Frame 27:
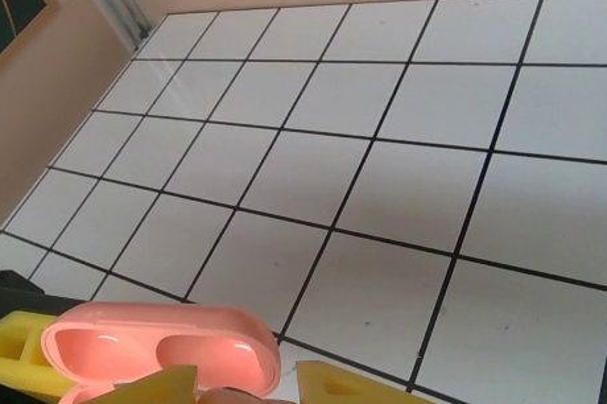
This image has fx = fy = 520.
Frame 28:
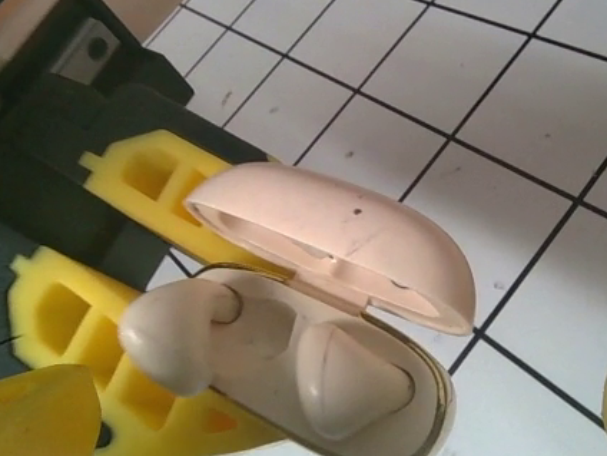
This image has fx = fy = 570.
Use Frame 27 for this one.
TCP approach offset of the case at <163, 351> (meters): 0.026
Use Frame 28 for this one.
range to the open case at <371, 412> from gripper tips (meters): 0.009
